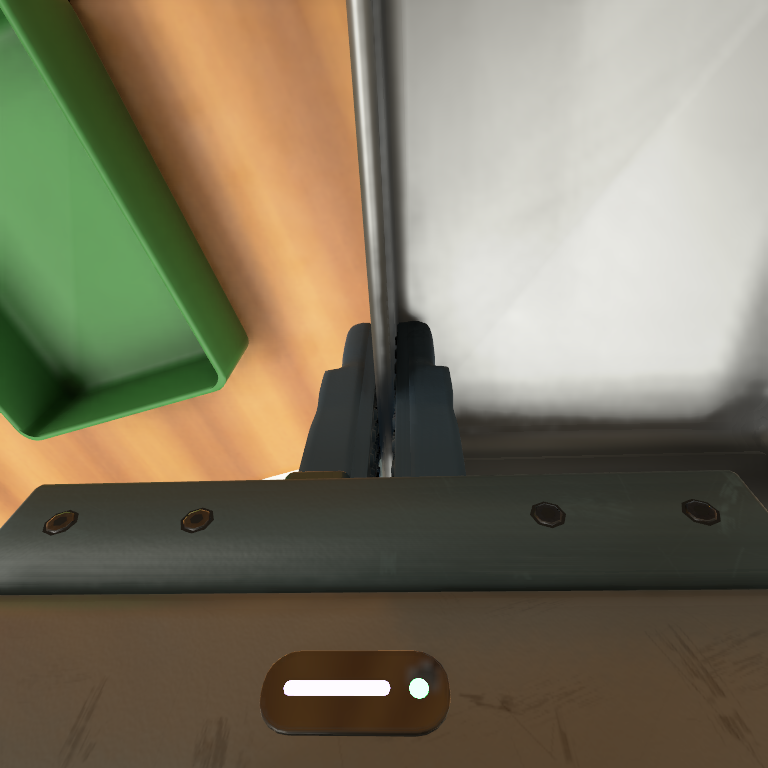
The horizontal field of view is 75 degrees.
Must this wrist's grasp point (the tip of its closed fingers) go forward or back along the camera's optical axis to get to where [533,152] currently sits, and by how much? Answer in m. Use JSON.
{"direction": "back", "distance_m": 0.032}

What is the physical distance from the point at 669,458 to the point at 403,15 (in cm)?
15.7

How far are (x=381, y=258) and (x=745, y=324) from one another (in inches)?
4.97

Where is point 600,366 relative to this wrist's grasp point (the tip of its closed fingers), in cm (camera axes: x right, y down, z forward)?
(7.0, 0.6, 0.2)

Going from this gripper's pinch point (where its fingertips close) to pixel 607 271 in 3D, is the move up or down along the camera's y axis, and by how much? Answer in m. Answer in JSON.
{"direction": "up", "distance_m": 0.022}

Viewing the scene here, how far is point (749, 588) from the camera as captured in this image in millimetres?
61

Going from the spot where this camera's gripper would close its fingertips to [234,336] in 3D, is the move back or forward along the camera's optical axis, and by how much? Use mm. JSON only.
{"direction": "forward", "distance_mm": 124}

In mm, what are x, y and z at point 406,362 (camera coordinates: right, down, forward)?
(6, -6, 135)

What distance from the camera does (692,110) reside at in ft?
0.412

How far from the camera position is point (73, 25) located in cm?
21.8

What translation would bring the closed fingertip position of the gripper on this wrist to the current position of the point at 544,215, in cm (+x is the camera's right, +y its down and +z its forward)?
(4.3, -3.6, -2.3)

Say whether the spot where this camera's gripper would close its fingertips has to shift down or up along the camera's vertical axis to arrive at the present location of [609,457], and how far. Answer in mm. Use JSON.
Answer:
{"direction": "down", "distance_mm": 37}

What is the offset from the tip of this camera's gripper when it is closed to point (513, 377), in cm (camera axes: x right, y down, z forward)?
(4.2, 0.9, 0.5)

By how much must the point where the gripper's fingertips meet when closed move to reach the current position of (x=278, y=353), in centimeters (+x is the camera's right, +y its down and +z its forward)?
(-6.9, -0.8, 15.2)

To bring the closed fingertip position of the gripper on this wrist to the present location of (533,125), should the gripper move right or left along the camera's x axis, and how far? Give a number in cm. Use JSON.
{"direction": "right", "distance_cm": 3.6}

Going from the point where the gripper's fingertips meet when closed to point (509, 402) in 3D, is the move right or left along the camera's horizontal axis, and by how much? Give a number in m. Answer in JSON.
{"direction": "right", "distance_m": 0.042}

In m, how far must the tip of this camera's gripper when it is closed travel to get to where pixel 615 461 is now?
0.087

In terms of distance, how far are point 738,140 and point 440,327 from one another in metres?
0.092

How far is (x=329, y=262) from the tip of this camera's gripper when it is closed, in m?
0.136

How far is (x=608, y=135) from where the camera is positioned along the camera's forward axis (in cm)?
12.9
